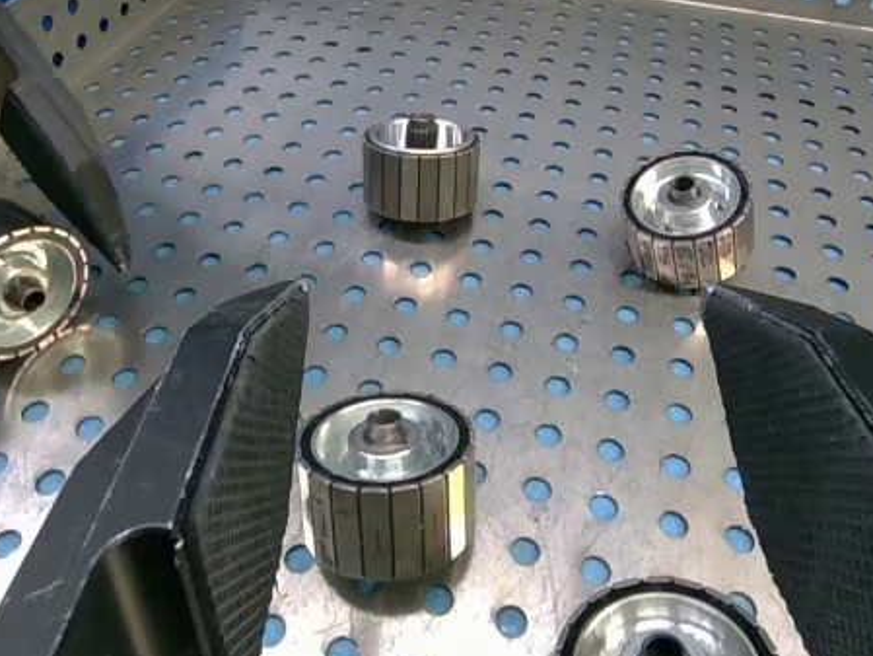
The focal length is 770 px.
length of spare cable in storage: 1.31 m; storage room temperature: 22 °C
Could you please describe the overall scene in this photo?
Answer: Several short metallic cylinders with segmented outer sides rest on a shiny gray surface full of round holes. Dark gripper fingers with textured inner faces reach in from the left and right. One cylinder stands near the left finger, while others are spread around and partly cut off at the edges.
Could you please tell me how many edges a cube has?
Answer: Twelve edges
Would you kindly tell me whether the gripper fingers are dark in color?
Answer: Yes, the gripper fingers are black or very dark gray.
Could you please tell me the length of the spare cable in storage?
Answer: 1.31 m
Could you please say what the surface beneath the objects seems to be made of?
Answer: It seems to be made of metal.
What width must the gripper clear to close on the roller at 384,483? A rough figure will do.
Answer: 35 mm.
